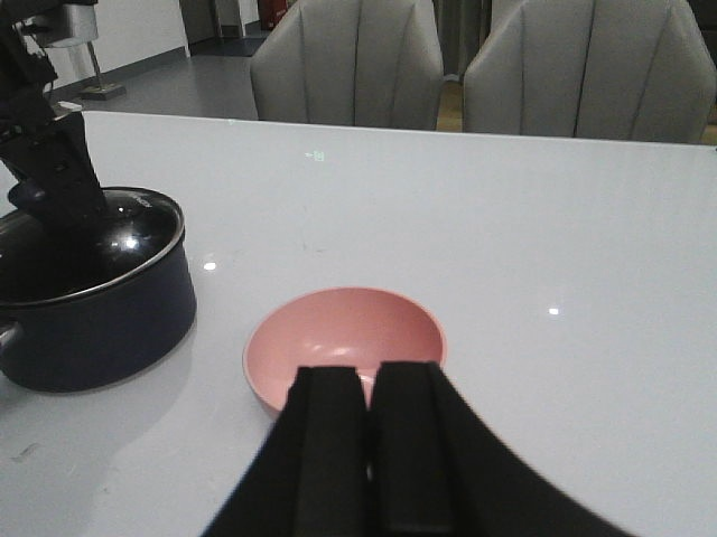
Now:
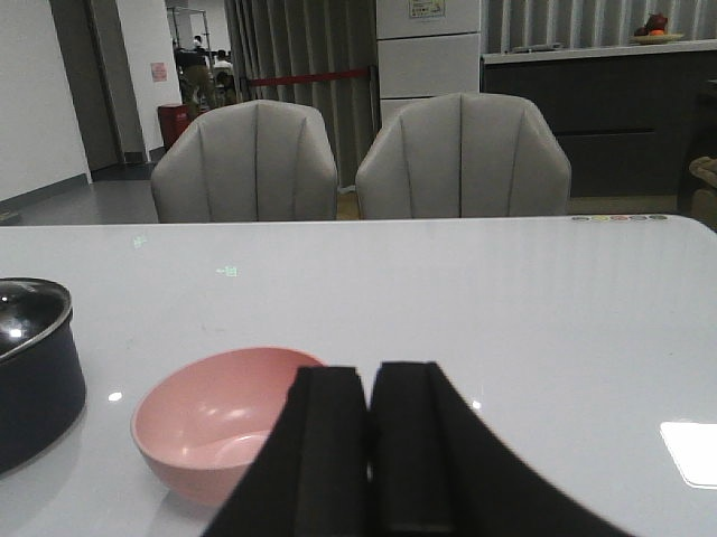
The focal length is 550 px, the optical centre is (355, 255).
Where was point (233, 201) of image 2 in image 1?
[330, 96]
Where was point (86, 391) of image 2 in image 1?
[196, 301]
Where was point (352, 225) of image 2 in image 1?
[457, 138]
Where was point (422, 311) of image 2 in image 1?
[530, 252]
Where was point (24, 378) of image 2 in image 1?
[143, 296]
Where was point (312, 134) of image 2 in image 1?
[419, 24]
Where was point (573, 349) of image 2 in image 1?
[700, 317]
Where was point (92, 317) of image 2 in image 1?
[198, 222]
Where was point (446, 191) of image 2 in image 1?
[563, 101]
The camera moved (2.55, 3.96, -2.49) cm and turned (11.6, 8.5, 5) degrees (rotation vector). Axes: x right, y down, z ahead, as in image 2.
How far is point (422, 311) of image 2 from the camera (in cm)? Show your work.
In image 1: (530, 252)
Lens distortion: small
Without the rotation = (530, 252) rotated by (-11.6, -8.5, -5) degrees = (449, 351)
Parallax in y = 351 − 311 = 40 px
Pixels from centre = 351 − 255 = 96 px
Depth = (focal length × move down − pixels from centre × move ahead) / parallax = (550 × 3.96 − 96 × (-2.49)) / 40 = (2178 − (-239.04)) / 40 = 2417.04 / 40 = 60.4 cm
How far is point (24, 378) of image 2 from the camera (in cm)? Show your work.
In image 1: (143, 296)
Lens distortion: small
Without the rotation = (143, 296) rotated by (-11.6, -8.5, -5) degrees = (41, 444)
Parallax in y = 444 − 378 = 66 px
Pixels from centre = 444 − 255 = 189 px
Depth = (focal length × move down − pixels from centre × move ahead) / parallax = (550 × 3.96 − 189 × (-2.49)) / 66 = (2178 − (-470.61)) / 66 = 2648.61 / 66 = 40.1 cm
